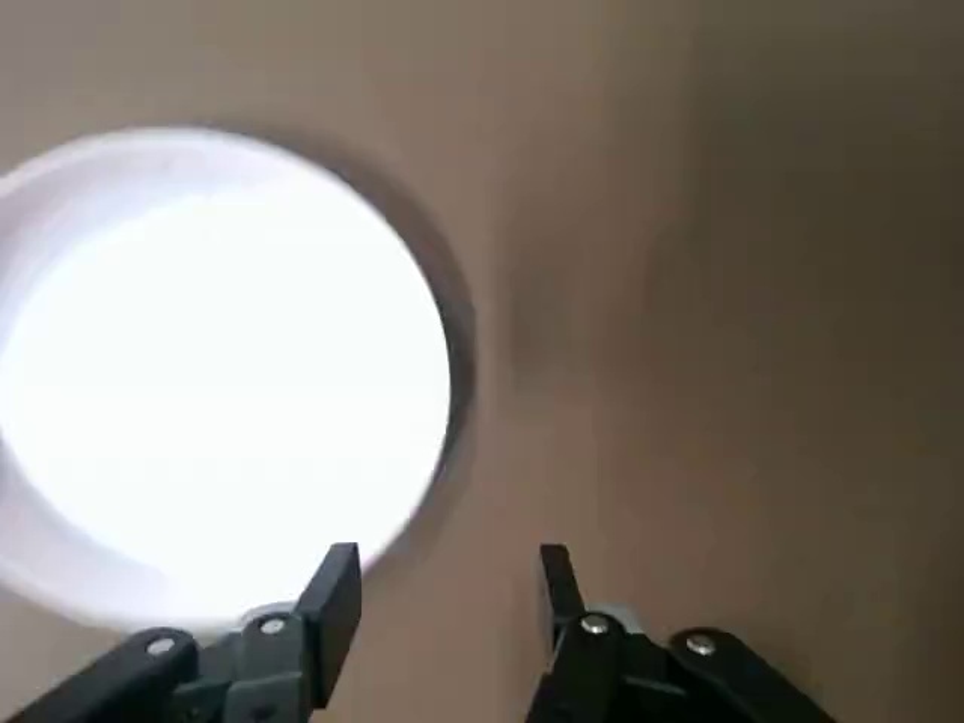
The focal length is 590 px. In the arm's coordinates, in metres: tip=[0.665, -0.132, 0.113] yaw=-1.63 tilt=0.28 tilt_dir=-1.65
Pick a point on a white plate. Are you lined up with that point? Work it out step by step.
White plate: at (228, 377)
Spot straight below the gripper: (400, 463)
Offset right in the picture ≈ -0.068 m
Offset up in the picture ≈ 0.041 m
Picture right, in the arm's axes = (cos(yaw), sin(yaw)) = (cos(-1.63), sin(-1.63)) = (-0.059, -0.998)
Picture up, in the arm's axes = (-sin(yaw), cos(yaw)) = (0.998, -0.059)
Move = offset right · picture right + offset up · picture up = -0.068 · (-0.059, -0.998) + 0.041 · (0.998, -0.059) = (0.045, 0.065) m
Goal = tip + move = (0.665, -0.132) + (0.045, 0.065) = (0.710, -0.067) m
Length of the move = √(0.045² + 0.065²) = 0.079 m
Lined up (within 0.02 m)? 0.079 ≥ 0.02, so no
